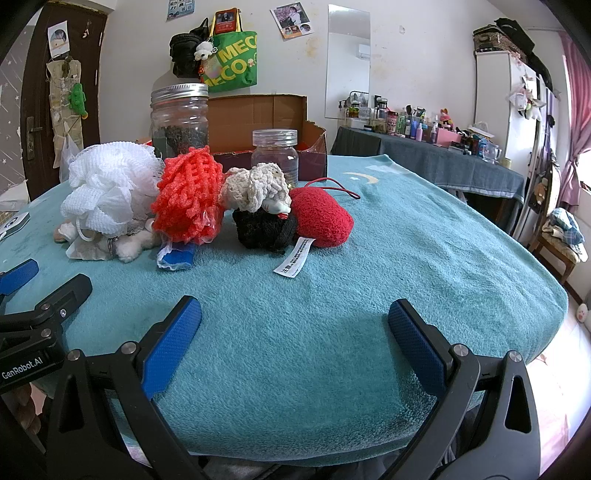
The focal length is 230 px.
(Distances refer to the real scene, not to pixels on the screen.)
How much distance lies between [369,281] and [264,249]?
7.6cm

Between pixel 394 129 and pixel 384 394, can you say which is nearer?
pixel 384 394

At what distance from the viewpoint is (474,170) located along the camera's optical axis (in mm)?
856

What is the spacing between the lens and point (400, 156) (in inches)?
32.37

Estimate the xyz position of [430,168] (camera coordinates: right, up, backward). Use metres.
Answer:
(0.611, 0.301, -0.852)

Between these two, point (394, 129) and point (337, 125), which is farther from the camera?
point (337, 125)

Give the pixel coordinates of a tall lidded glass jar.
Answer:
[180,118]

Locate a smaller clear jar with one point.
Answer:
(274, 153)

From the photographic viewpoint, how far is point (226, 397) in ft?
0.228

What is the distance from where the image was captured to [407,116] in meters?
1.222

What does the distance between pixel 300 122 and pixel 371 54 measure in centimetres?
124.4

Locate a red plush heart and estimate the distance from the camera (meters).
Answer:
(321,218), 0.158 meters

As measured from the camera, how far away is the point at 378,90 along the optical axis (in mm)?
1248

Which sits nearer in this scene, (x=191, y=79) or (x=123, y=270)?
(x=123, y=270)

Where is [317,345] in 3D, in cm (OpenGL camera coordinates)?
(1.1, -5.0, -9.4)

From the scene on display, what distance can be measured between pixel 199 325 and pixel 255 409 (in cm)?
5.1

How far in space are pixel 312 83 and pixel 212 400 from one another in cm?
156.3

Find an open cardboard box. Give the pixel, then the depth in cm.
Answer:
[258,114], 48.2 cm

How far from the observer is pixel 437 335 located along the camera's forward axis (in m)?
0.069

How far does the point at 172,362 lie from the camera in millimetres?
72

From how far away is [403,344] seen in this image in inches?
3.38
